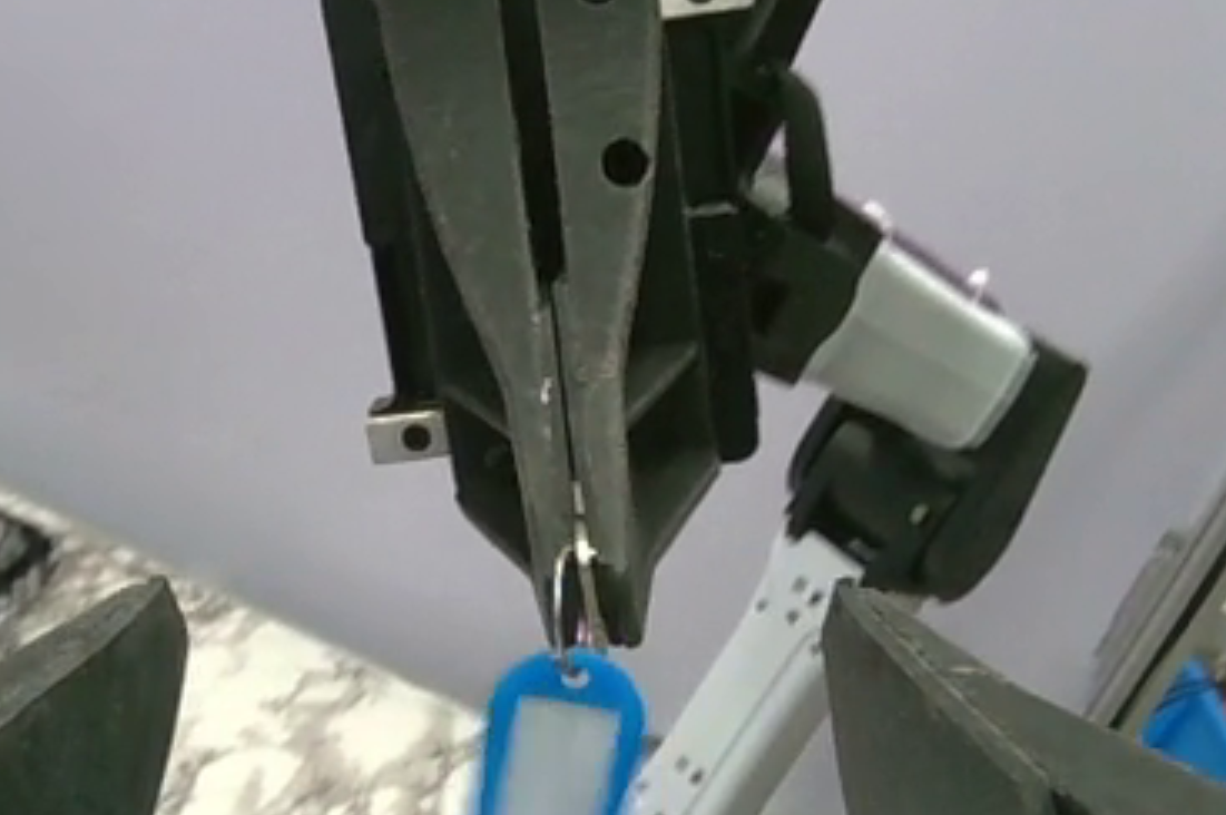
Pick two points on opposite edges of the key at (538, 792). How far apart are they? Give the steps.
True size: about 2.0 cm
Edges: (477, 782), (619, 807)
Size in pixels = sqrt((619 - 477)^2 + (807 - 782)^2) = 144 px
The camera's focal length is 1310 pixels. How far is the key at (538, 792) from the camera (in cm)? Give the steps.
Distance from the camera = focal length * true size / size in pixels = 1310 * 2.0 / 144 = 18.2 cm
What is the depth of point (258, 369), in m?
0.969
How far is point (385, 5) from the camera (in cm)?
22.5
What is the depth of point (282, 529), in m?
1.012
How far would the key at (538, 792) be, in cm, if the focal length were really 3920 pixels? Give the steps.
Distance from the camera = focal length * true size / size in pixels = 3920 * 2.0 / 144 = 54.4 cm
